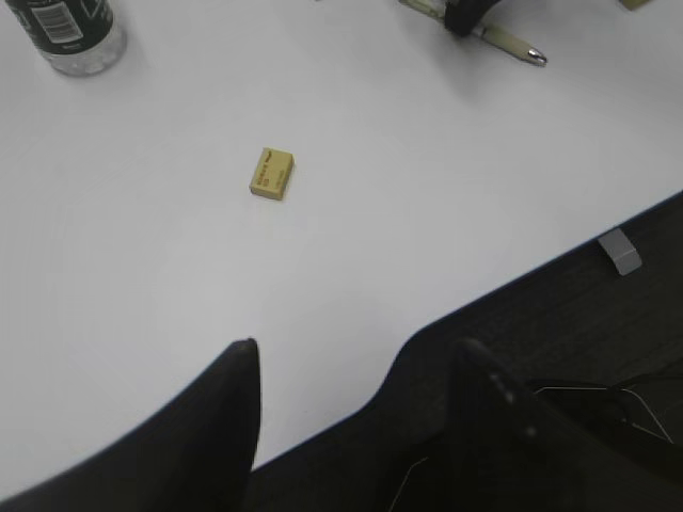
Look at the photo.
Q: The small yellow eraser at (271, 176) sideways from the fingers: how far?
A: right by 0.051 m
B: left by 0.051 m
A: B
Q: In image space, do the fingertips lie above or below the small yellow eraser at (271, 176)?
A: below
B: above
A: A
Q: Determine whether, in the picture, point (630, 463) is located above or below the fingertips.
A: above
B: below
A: B
